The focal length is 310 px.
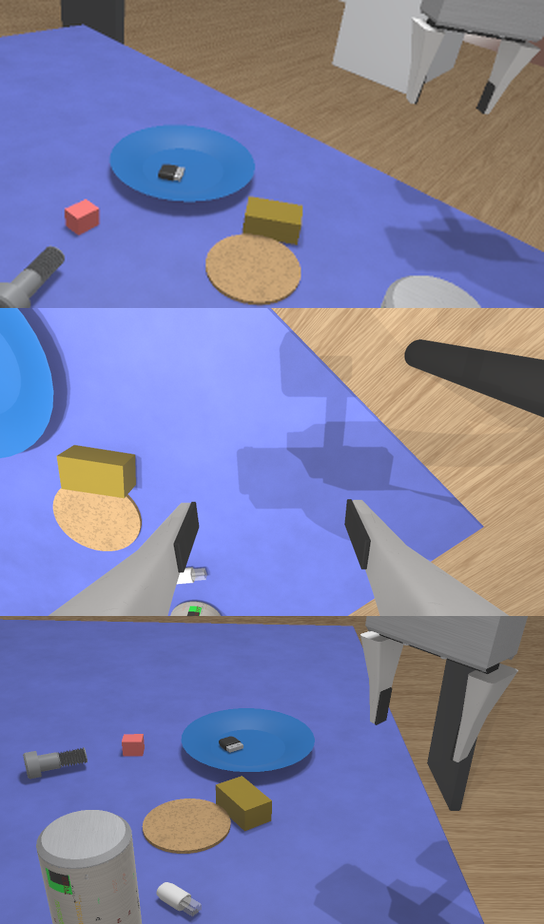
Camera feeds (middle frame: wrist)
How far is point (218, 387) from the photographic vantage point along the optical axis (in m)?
0.274

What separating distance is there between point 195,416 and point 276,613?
0.882ft

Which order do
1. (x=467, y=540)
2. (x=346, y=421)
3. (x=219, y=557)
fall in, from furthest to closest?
(x=467, y=540), (x=219, y=557), (x=346, y=421)

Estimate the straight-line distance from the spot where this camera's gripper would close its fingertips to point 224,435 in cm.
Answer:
15.3

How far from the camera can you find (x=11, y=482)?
32.1 cm

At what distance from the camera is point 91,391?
27.8 cm

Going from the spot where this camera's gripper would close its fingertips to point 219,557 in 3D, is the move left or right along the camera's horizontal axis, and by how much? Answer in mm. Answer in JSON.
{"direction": "left", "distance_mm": 60}

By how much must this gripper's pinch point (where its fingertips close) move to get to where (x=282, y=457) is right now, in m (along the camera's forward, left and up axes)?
(0.145, -0.010, 0.030)

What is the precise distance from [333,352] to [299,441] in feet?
2.872

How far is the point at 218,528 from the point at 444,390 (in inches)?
42.62

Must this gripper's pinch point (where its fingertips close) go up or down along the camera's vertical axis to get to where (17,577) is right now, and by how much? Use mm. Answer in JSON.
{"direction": "down", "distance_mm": 115}

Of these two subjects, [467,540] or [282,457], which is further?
[467,540]

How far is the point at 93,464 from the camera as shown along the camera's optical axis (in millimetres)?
280

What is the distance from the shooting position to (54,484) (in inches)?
12.63

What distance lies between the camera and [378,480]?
309mm

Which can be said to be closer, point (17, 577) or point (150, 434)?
point (150, 434)

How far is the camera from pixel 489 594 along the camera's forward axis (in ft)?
5.019

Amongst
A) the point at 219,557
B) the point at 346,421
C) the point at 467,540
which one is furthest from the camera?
the point at 467,540

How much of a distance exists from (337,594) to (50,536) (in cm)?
33.8

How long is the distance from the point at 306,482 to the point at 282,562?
107mm

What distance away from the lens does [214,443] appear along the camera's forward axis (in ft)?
0.973

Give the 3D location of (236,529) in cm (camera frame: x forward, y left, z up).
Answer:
(34.0, 3.9, -7.4)

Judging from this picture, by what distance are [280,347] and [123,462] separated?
0.175 m

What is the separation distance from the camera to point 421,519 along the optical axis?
1.074 ft

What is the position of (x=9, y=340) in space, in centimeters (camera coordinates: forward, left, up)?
(25.6, 21.7, 10.0)

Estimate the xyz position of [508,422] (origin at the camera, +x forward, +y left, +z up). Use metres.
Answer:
(1.160, -0.884, 0.145)
